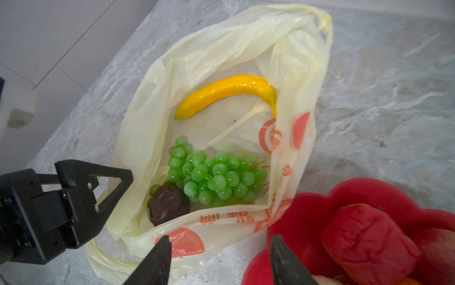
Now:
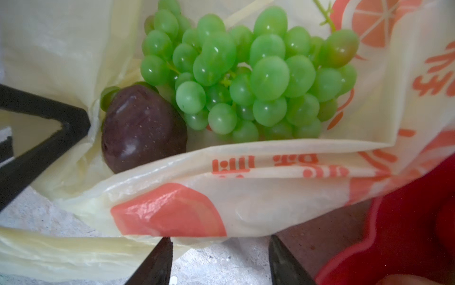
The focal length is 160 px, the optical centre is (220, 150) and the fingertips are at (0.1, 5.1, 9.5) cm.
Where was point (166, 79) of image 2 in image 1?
[179, 177]
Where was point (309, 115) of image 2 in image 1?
[243, 192]
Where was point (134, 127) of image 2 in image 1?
[165, 205]
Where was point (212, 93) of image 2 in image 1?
[201, 184]
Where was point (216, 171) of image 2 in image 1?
[202, 221]
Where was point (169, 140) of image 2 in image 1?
[181, 208]
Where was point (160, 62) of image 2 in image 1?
[176, 171]
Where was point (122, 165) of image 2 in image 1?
[159, 223]
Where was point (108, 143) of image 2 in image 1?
[153, 212]
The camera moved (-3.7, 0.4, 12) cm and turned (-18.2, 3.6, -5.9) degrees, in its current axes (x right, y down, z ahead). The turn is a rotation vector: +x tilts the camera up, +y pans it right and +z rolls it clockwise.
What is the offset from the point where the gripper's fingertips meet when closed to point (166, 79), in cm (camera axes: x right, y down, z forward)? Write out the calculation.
Match in image 1: (179, 177)
Lens distortion: small, but non-square pixels can throw off triangulation
Depth by eye ≈ 10.6 cm
Right of the camera ≈ -3.6 cm
Down from the camera ≈ -4.4 cm
From the fingertips = (right, down, depth) - fingertips = (-3.6, -4.4, 10.6) - (0.1, 5.1, 9.5) = (-3.7, -9.5, 1.1) cm
Would the fingertips close on that exact spot? no
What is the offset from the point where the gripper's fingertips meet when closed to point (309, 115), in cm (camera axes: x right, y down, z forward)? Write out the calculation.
Match in image 1: (243, 192)
Lens distortion: small
With the camera's turn undone = (243, 192) rotated by (18.2, -3.6, 5.9) degrees = (230, 142)
Disparity in x = 230 - 309 = -79 px
Pixels from centre = 230 - 220 = 10 px
Depth = (focal length · move right - pixels from centre · move ahead) / disparity = (160 · (-3.7) - 10 · 12) / (-79) = (-592 - 120) / (-79) = -712 / (-79) = 9.0 cm
Right of the camera = (x - centre x) · depth / focal length = (309 - 220) · 9.0 / 160 = 5.0 cm
Down from the camera = (y - centre y) · depth / focal length = (115 - 150) · 9.0 / 160 = -2.0 cm
From the fingertips = (right, down, depth) - fingertips = (5.0, -2.0, 9.0) - (0.1, 5.1, 9.5) = (4.9, -7.1, -0.5) cm
Would the fingertips close on that exact spot? no
